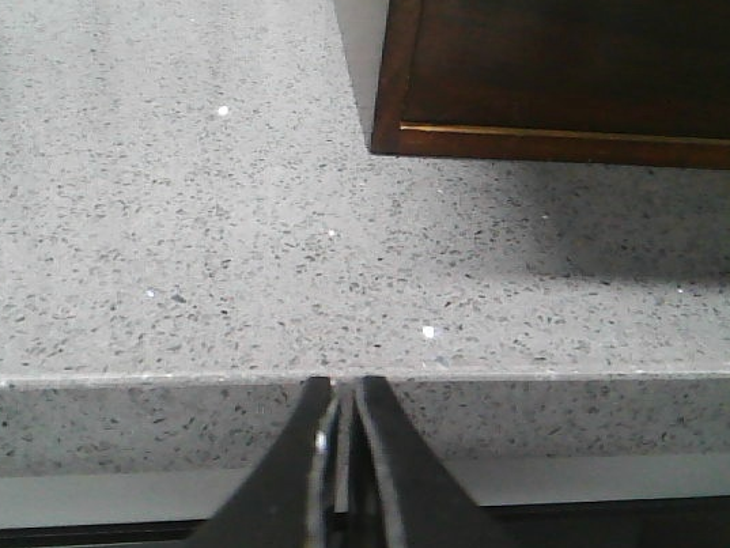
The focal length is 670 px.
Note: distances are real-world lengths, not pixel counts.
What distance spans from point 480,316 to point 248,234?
0.084 meters

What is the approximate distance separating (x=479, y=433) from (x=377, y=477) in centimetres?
13.1

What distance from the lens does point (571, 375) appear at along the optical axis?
20.0cm

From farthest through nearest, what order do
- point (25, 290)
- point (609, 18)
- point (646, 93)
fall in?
point (646, 93)
point (609, 18)
point (25, 290)

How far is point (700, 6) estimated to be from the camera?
0.262m

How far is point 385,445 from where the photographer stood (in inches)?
3.50

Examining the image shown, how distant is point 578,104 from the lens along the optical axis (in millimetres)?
285

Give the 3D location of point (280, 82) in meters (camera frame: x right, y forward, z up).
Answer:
(-0.043, 0.335, 0.097)

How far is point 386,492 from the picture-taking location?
0.079 metres

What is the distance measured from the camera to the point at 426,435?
204 millimetres

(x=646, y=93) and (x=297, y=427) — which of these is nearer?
(x=297, y=427)

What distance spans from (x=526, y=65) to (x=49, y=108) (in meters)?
0.204

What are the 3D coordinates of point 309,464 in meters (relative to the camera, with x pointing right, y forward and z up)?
(-0.007, 0.084, -0.023)

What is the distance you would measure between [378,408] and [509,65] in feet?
0.677

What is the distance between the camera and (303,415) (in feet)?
0.317

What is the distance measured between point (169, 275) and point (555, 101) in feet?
0.574

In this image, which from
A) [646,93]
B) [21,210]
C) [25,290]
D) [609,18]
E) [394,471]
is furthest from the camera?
[646,93]

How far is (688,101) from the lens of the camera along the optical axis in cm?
29.0

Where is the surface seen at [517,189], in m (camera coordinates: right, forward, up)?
(0.063, 0.277, 0.035)

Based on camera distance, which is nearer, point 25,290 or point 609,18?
point 25,290

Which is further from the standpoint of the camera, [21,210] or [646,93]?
[646,93]

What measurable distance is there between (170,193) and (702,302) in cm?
19.1

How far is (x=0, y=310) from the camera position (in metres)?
0.192
